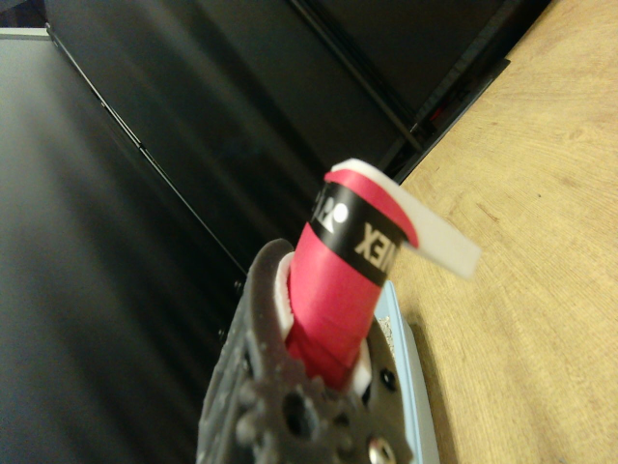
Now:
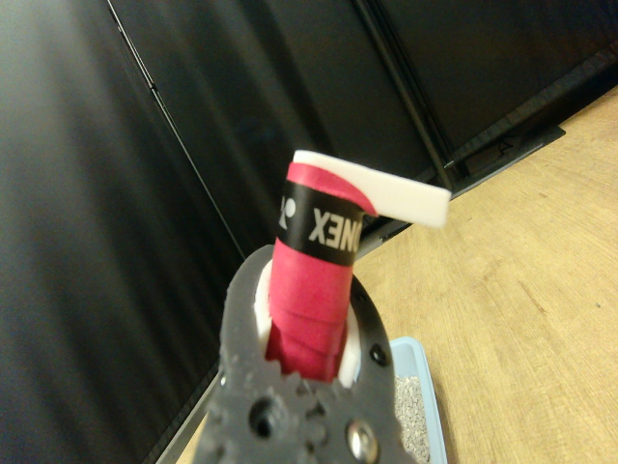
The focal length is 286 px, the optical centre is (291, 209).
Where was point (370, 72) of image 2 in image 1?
[315, 70]
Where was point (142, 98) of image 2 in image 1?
[132, 158]
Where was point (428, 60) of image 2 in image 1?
[363, 43]
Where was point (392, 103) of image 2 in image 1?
[345, 91]
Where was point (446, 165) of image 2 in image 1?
[412, 129]
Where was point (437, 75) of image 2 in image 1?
[376, 53]
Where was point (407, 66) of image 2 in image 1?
[346, 54]
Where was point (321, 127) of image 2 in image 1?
[288, 132]
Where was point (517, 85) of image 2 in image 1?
[452, 36]
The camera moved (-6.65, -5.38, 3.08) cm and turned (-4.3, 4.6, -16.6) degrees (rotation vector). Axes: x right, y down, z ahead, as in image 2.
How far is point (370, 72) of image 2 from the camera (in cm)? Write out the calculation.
Match in image 1: (315, 70)
Lens distortion: small
Without the rotation = (315, 70) rotated by (4.3, -4.6, 16.6) degrees = (336, 54)
Parallax in x = 336 - 370 = -34 px
Pixels from centre = 336 - 291 = 45 px
Depth = (focal length · move right - pixels from centre · move ahead) / parallax = (286 · (-6.65) - 45 · 3.08) / (-34) = (-1901.9 - 138.6) / (-34) = -2040.5 / (-34) = 60.0 cm
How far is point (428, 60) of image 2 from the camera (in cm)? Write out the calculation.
Match in image 1: (363, 43)
Lens distortion: small
Without the rotation = (363, 43) rotated by (4.3, -4.6, 16.6) degrees = (390, 43)
Parallax in x = 390 - 428 = -38 px
Pixels from centre = 390 - 291 = 99 px
Depth = (focal length · move right - pixels from centre · move ahead) / parallax = (286 · (-6.65) - 99 · 3.08) / (-38) = (-1901.9 - 304.92) / (-38) = -2206.82 / (-38) = 58.1 cm
